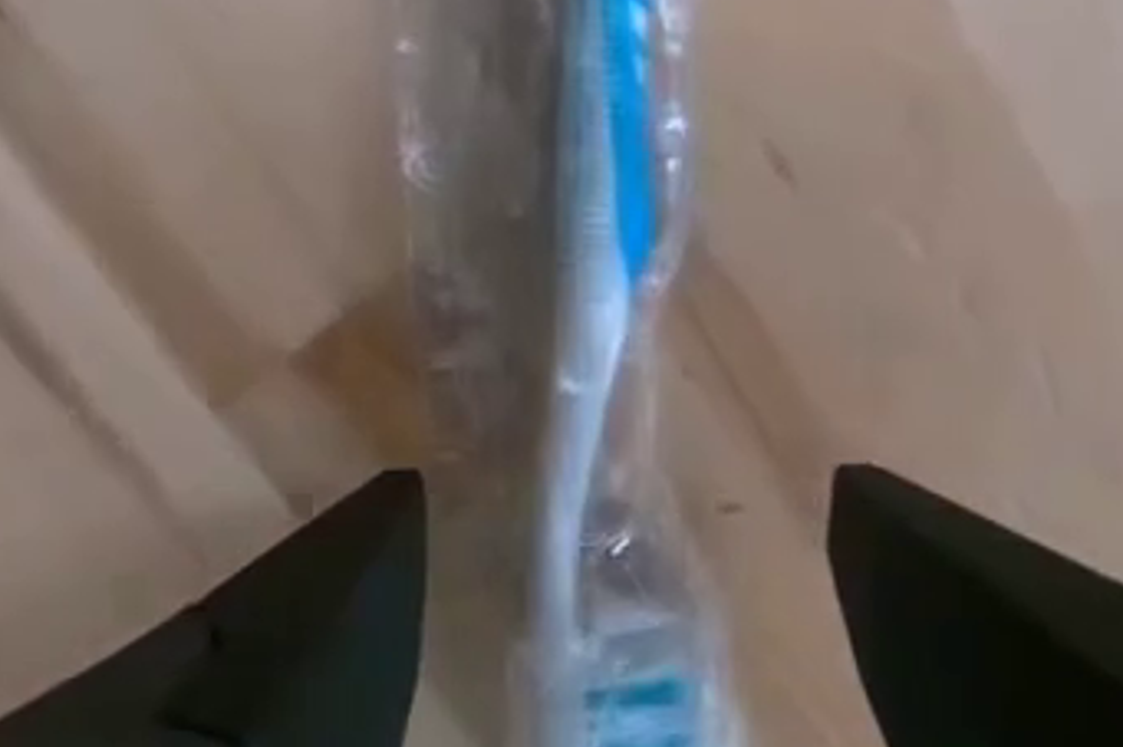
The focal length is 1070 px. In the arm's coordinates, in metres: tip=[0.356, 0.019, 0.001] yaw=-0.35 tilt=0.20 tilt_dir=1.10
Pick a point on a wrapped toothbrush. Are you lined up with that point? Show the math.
Wrapped toothbrush: at (591, 225)
Going straight down, the gripper lands at: (640, 478)
Offset right in the picture: about -0.007 m
Offset up in the picture: about 0.027 m
Picture right, in the arm's axes = (cos(yaw), sin(yaw)) = (cos(-0.35), sin(-0.35)) = (0.939, -0.343)
Picture up, in the arm's axes = (-sin(yaw), cos(yaw)) = (0.343, 0.939)
Move = offset right * picture right + offset up * picture up = -0.007 * (0.939, -0.343) + 0.027 * (0.343, 0.939) = (0.003, 0.028) m
Goal = tip + move = (0.356, 0.019) + (0.003, 0.028) = (0.359, 0.047) m
Length of the move = sqrt(0.003^2 + 0.028^2) = 0.028 m
Lined up (within 0.02 m)? 0.028 >= 0.02, so no
